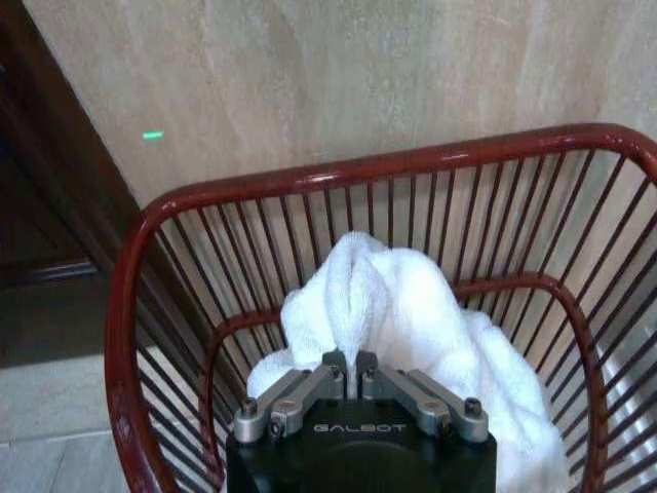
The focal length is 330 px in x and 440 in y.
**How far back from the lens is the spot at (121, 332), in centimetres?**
24.4

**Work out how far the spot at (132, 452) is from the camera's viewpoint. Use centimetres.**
20.5

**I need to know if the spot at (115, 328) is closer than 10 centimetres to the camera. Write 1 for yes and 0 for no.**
0

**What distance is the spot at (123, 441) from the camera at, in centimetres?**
20.7

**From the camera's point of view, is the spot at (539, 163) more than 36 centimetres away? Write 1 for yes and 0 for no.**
0

